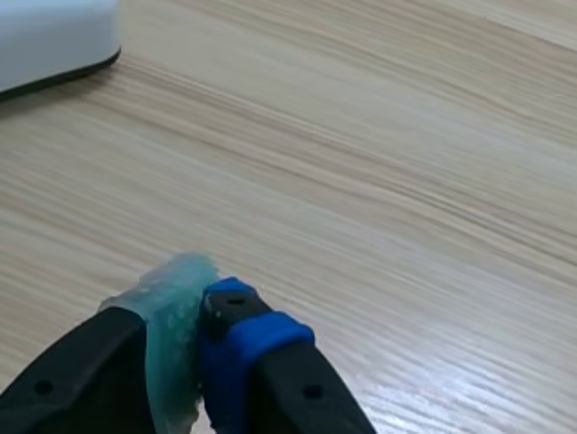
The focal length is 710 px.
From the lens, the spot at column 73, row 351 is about 0.096 m away.
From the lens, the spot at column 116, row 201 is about 0.294 m away.
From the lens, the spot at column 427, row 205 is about 0.318 m away.
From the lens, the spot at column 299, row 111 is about 0.344 m away.
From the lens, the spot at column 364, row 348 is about 0.269 m away.
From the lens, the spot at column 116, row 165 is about 0.307 m away.
